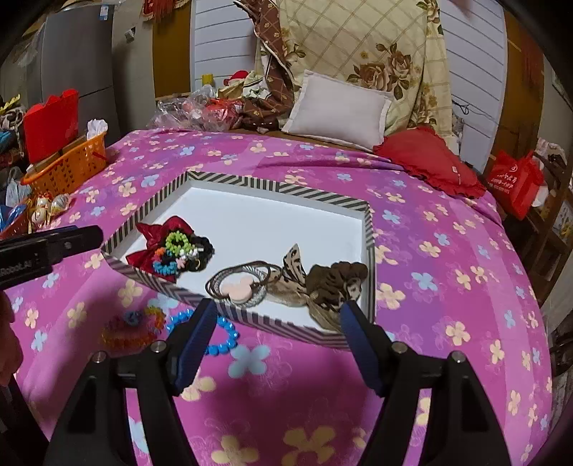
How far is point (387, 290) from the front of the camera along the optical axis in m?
0.242

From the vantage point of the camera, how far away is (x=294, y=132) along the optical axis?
2.616 ft

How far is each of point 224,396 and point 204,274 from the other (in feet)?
0.461

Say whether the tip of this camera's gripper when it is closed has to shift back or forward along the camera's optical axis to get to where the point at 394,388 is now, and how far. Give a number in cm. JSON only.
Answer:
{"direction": "back", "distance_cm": 7.8}

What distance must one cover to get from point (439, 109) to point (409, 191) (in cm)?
58.2

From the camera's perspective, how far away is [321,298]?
19.7cm

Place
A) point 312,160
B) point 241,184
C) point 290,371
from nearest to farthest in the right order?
1. point 290,371
2. point 241,184
3. point 312,160

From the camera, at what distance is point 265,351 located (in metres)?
0.187

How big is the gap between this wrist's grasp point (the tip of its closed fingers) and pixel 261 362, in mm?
87

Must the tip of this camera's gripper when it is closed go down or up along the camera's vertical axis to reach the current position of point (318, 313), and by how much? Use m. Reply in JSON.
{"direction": "down", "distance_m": 0.026}

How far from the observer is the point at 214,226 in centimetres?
31.1

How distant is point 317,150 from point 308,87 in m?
0.516

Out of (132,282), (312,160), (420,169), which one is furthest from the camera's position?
(420,169)

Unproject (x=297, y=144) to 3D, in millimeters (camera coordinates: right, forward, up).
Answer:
(60, 577, 288)

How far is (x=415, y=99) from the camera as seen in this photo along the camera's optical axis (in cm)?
62.7

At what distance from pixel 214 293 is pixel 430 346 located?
0.250 metres

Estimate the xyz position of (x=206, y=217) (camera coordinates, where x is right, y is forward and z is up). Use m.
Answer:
(-0.109, 0.326, 0.044)

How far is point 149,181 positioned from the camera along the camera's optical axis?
1.315 ft

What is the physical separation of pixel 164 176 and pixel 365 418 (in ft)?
1.698

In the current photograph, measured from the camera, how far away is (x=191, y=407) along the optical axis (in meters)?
0.140

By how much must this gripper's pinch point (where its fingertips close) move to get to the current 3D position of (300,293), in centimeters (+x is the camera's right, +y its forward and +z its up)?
(2.3, 8.5, -1.2)

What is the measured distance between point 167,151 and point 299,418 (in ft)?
2.285

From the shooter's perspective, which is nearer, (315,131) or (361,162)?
(361,162)

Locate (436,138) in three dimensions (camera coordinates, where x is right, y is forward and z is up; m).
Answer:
(0.606, 0.593, 0.404)

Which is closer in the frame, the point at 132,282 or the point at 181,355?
the point at 181,355

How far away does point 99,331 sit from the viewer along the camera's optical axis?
17.5cm
